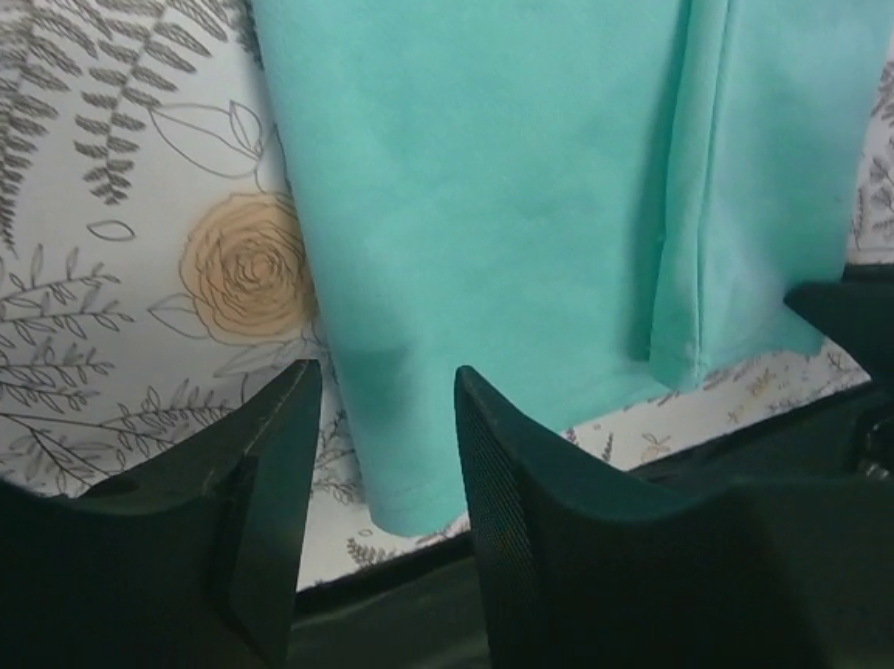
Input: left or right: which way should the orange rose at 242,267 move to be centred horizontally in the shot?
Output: right
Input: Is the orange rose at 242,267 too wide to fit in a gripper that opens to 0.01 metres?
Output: yes
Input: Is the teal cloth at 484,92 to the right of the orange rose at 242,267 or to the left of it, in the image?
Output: right
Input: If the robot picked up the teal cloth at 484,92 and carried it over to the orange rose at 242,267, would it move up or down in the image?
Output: down
